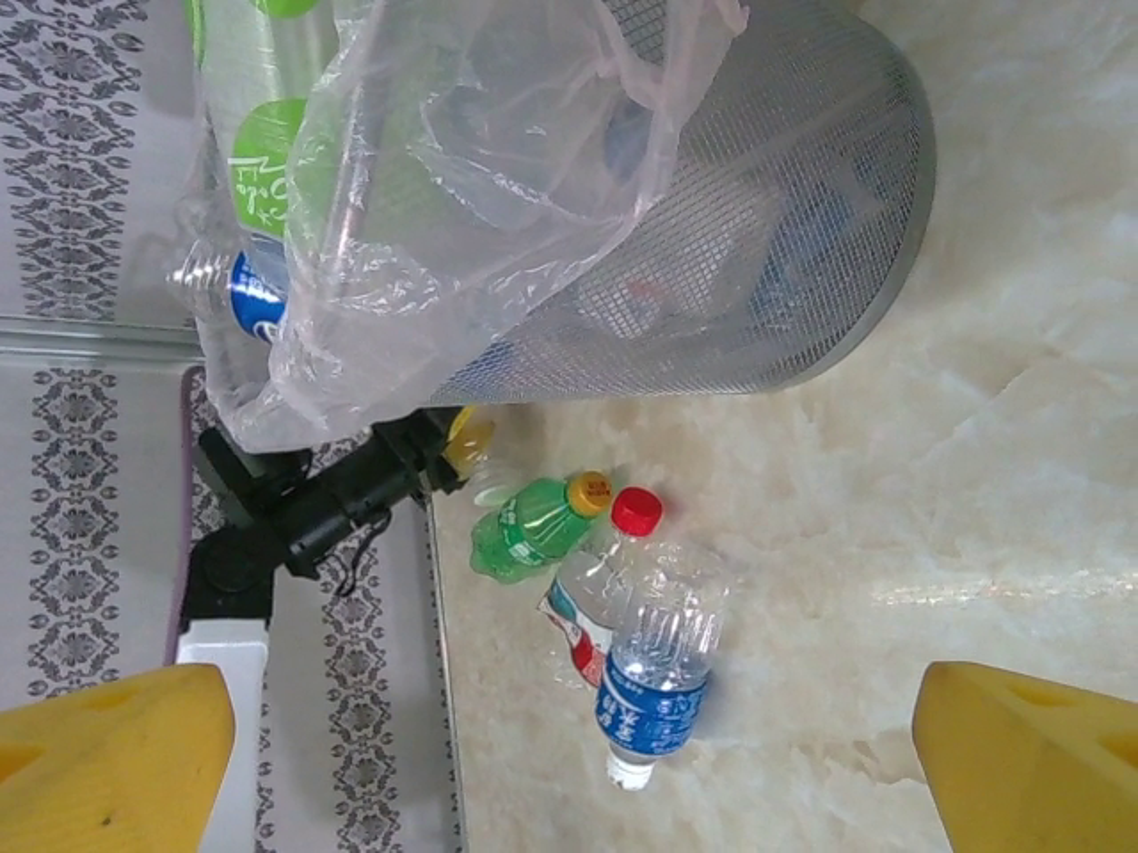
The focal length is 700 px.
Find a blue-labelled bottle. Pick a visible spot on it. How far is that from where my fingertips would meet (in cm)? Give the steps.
Where the fingertips would meet: at (574, 698), depth ≈ 9.3 cm
Blue-labelled bottle: at (665, 640), depth ≈ 40.8 cm
Forward = object depth − fingertip depth = 40.8 − 9.3 = 31.5 cm
Right of the fingertips ≈ 5.6 cm
Down from the fingertips ≈ 8.5 cm
Total distance = √(forward² + right² + down²) = √(31.5² + 5.6² + 8.5²) = 33.1 cm
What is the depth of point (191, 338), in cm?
75.6
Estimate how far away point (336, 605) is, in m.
0.805
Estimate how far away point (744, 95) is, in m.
0.243
